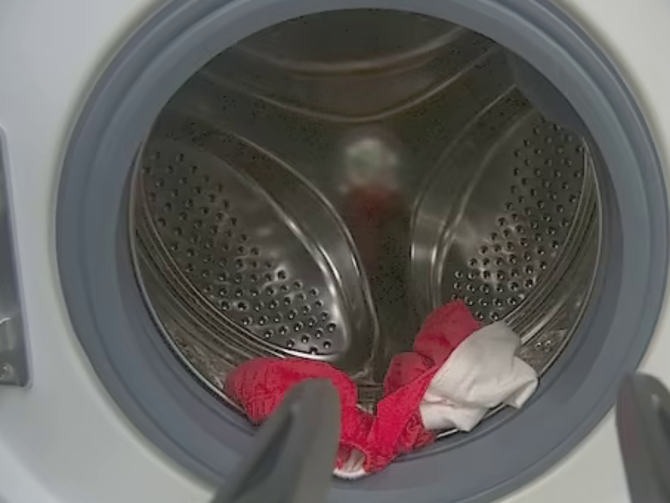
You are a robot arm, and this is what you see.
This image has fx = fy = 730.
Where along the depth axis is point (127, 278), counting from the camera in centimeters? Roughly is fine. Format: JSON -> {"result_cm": 42}
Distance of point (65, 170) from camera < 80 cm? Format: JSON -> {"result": true}
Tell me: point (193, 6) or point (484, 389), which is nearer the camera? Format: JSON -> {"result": "point (193, 6)"}
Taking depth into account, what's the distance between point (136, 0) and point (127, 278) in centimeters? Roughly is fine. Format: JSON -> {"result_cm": 15}
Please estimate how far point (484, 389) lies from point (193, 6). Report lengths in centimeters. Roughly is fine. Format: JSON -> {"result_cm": 30}
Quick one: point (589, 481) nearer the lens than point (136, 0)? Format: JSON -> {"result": false}
